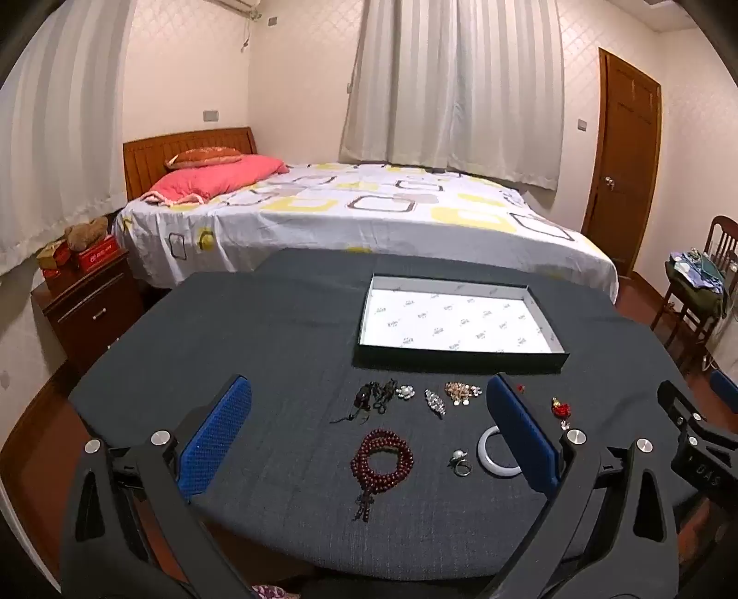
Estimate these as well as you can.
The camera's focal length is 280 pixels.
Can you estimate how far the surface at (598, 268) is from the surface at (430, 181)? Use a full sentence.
The segment joining the surface at (430, 181) and the surface at (598, 268) has a length of 40.6 inches.

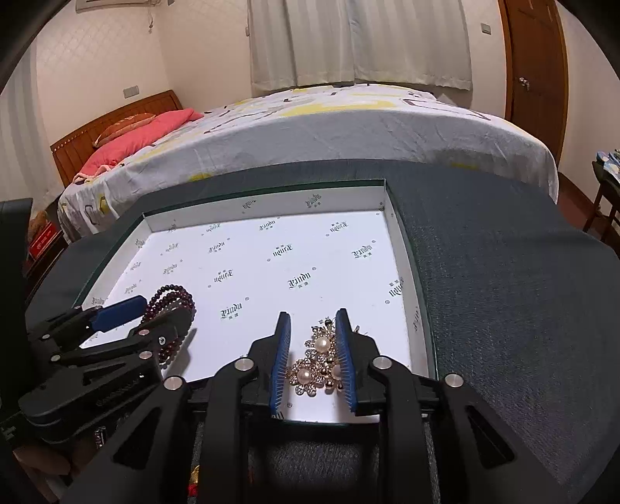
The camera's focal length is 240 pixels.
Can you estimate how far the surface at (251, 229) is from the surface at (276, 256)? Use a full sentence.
The segment joining the surface at (276, 256) and the surface at (251, 229) has a length of 2.3 inches.

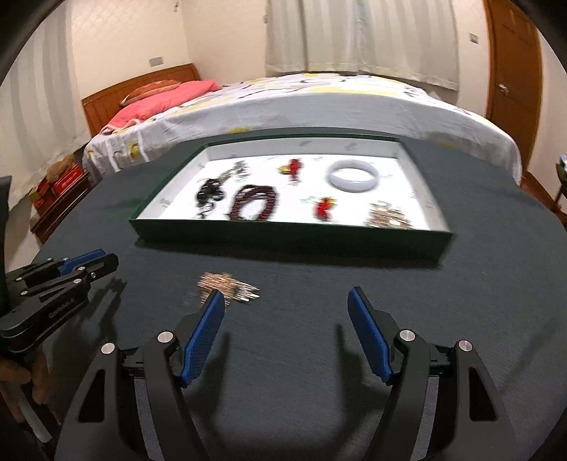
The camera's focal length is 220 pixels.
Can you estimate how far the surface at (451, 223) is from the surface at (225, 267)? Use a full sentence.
The segment joining the surface at (225, 267) and the surface at (451, 223) has a length of 7.8 inches.

